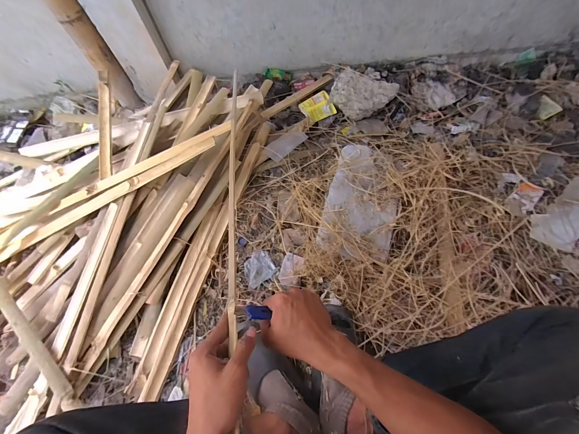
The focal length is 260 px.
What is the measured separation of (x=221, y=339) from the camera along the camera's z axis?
0.36 meters

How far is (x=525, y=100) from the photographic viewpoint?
91.5 cm

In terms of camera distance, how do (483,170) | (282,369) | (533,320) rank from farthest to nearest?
1. (483,170)
2. (282,369)
3. (533,320)

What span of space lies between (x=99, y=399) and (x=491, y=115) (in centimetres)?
148.0

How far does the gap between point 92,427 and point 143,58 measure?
108.5 centimetres

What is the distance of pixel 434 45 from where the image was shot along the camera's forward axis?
0.99 m

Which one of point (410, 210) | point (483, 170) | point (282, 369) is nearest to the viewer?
point (282, 369)

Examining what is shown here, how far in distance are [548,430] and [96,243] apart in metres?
0.97

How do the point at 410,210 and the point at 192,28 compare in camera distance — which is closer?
the point at 410,210

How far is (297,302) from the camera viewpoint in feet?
1.25

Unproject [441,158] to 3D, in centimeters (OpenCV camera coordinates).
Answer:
(45.0, -17.2, 77.8)

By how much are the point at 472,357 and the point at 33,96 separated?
5.699 ft

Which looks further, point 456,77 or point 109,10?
point 456,77

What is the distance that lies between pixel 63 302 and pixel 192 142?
1.758ft

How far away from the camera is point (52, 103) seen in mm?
1125

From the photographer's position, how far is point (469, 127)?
928mm

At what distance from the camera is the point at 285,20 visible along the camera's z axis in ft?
3.03

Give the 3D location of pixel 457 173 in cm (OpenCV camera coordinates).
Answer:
(50.2, -13.1, 78.7)

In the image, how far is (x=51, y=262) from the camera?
0.77m

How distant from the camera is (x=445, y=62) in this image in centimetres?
102.7

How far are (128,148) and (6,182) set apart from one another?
0.59 m

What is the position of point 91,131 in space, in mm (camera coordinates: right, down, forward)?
(-807, -348, 1072)

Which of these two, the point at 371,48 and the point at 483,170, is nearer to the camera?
the point at 483,170
